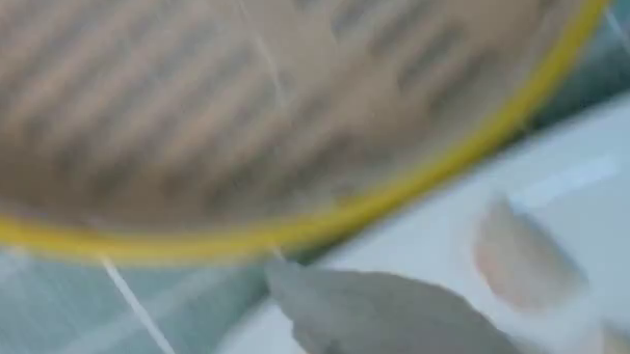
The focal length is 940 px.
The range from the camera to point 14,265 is 30.7cm.
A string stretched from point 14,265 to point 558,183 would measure 17.3cm.
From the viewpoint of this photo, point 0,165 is 26.2cm away.
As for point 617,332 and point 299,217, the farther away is point 617,332.
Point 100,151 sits 27.0cm from the camera.
